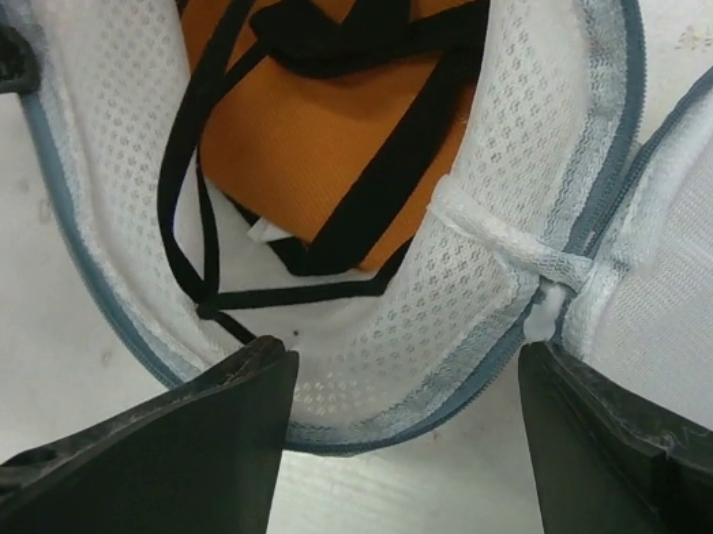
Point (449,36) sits 19cm from the camera.
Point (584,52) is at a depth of 13cm.
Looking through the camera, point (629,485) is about 7cm away.
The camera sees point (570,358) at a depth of 12cm.
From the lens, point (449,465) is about 22cm away.
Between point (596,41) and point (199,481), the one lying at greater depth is point (596,41).
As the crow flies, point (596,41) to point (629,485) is 10cm.
